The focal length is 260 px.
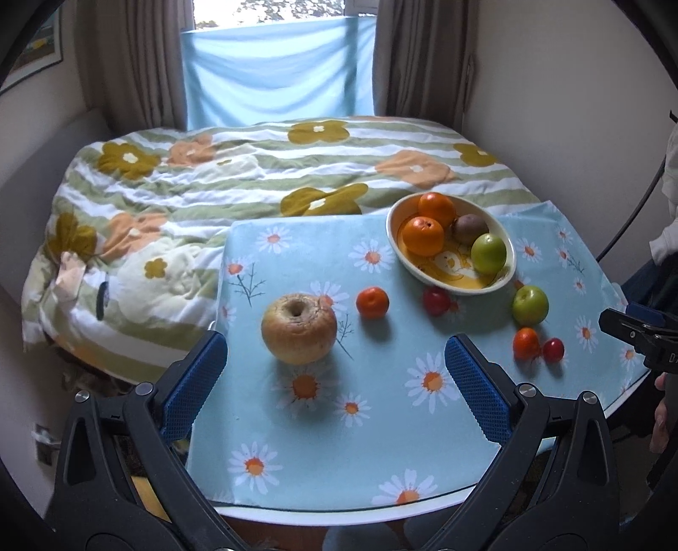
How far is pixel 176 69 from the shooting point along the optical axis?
918 mm

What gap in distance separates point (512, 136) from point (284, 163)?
1083 millimetres

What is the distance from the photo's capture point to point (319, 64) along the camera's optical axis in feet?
3.90

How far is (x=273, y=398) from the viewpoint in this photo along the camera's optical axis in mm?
229

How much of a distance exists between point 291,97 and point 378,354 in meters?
1.50

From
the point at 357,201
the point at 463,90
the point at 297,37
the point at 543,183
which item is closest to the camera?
the point at 357,201

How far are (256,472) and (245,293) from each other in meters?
0.21

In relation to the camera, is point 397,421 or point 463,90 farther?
point 463,90

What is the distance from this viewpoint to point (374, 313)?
0.28 m

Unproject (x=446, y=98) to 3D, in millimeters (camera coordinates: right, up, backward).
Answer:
(661, 974, -1262)

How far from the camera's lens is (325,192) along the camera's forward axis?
766 millimetres

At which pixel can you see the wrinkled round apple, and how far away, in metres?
[299,329], 0.217 metres

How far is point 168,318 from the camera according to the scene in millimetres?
494

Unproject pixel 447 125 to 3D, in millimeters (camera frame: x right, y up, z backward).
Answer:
(687, 832, -1369)

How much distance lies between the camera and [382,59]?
1102mm

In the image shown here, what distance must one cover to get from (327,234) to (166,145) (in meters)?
1.14

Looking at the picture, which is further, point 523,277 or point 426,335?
point 523,277

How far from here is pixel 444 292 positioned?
0.29 m
